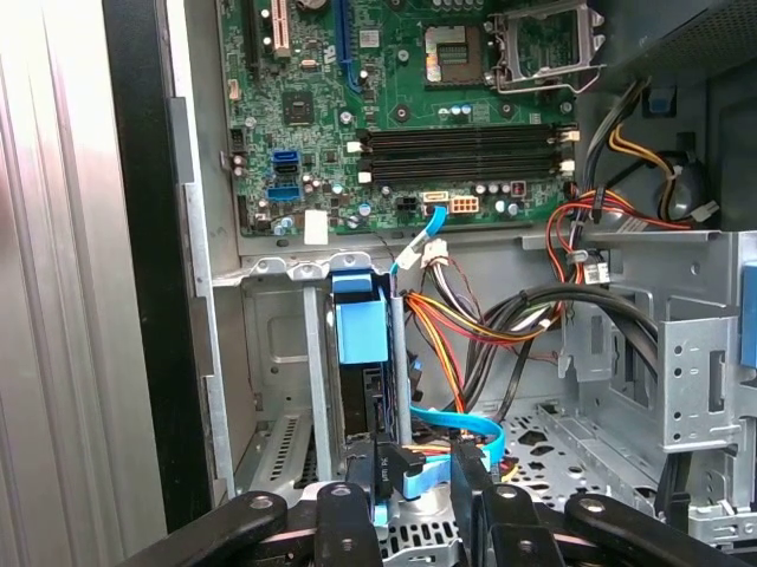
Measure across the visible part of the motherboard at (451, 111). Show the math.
True span ≈ 24.9 cm
Opposite edges: (230, 118), (573, 108)
Apparent span = √((573 - 230)² + (118 - 108)²) = 343 px
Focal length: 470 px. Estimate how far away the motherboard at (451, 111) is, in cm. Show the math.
Depth = focal length · true span / apparent span = 470 · 24.9 / 343 = 34.1 cm
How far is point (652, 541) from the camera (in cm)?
8.8
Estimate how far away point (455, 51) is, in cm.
33.3
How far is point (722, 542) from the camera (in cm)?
21.6
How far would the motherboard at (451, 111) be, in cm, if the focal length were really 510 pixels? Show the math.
Depth = focal length · true span / apparent span = 510 · 24.9 / 343 = 37.0 cm
